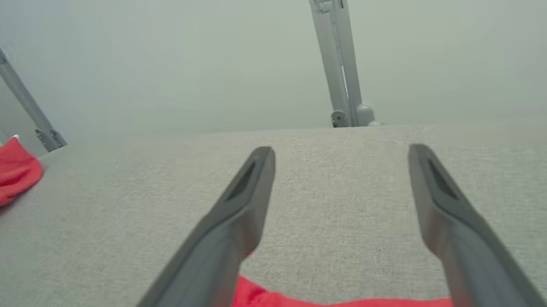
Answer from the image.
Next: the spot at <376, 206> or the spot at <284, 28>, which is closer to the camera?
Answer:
Depth-wise, of the spot at <376, 206> and the spot at <284, 28>, the nearer is the spot at <376, 206>.
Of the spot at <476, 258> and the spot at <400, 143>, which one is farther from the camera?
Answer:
Between the spot at <400, 143> and the spot at <476, 258>, the more distant from the lens is the spot at <400, 143>.
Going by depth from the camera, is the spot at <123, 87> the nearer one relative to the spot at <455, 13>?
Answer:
no
